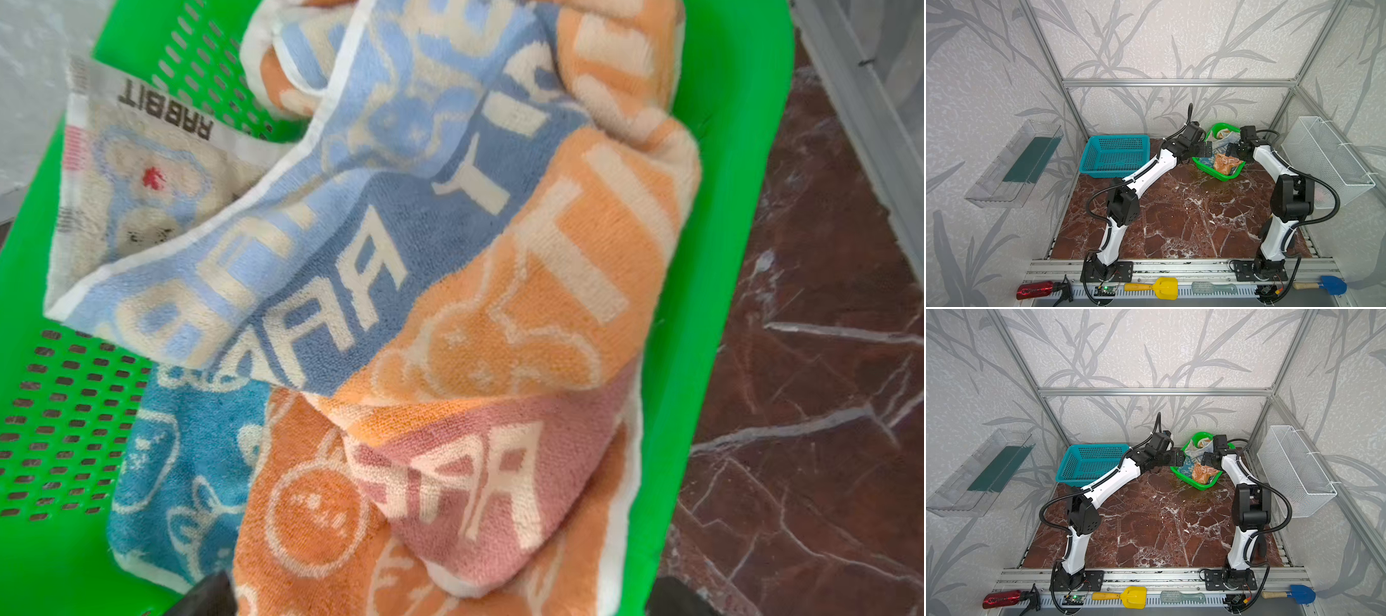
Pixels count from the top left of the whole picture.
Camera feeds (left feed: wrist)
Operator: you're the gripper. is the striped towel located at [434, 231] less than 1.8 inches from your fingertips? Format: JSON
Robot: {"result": false}
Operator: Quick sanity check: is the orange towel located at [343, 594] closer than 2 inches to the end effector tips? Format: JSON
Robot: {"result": false}
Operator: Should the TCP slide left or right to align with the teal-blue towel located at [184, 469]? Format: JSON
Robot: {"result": "left"}
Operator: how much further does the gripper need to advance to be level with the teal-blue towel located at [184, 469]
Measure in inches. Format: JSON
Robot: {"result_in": 5.0}
